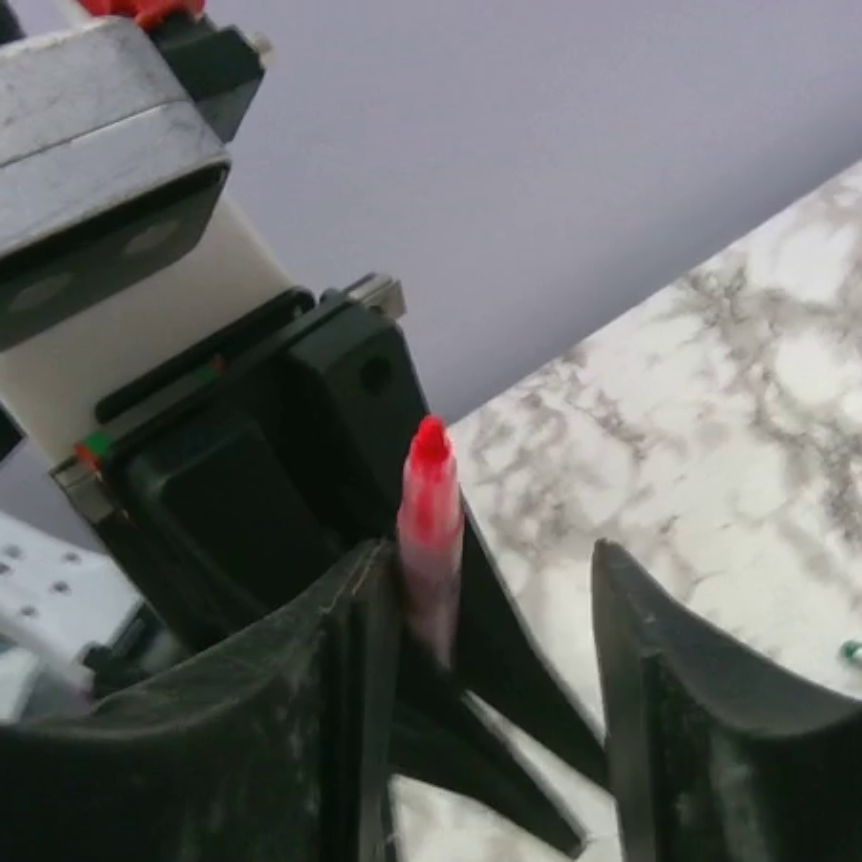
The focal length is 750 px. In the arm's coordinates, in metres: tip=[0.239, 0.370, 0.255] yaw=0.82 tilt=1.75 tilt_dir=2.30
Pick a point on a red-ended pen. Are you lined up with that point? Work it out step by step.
Red-ended pen: at (431, 511)
Spot straight below the gripper: (494, 562)
Gap right in the image: about 0.002 m
Gap up in the image: about -0.010 m, ignoring height (the point only appears above the landing spot because of the viewpoint)
Image right, in the arm's axes = (cos(yaw), sin(yaw)) = (cos(0.82), sin(0.82)) = (0.682, 0.731)
Image up, in the arm's axes = (-sin(yaw), cos(yaw)) = (-0.731, 0.682)
Move = gap right * image right + gap up * image up = 0.002 * (0.682, 0.731) + (-0.010) * (-0.731, 0.682) = (0.009, -0.005) m
Target = tip + move = (0.239, 0.370) + (0.009, -0.005) = (0.248, 0.365) m
Length of the move = sqrt(0.009^2 + (-0.005)^2) = 0.010 m
Lined up (within 0.02 m)? 0.010 < 0.02, so yes
